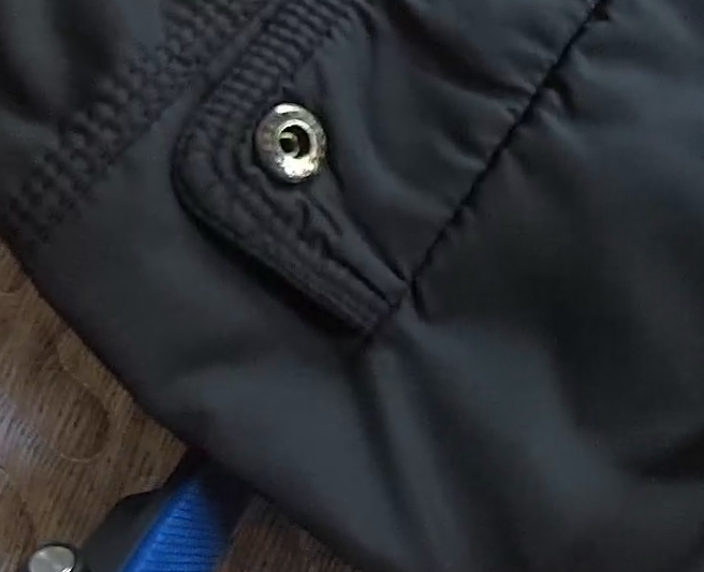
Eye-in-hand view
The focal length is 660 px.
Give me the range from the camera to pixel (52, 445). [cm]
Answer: Around 23.0 cm.
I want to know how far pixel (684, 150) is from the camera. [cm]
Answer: 17.4 cm or so.
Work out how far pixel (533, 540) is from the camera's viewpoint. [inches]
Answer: Somewhere near 6.7 in.
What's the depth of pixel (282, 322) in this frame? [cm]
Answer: It's about 17.5 cm away.
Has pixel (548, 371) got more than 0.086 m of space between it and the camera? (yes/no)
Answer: Yes.
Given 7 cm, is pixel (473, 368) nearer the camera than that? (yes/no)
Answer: No.
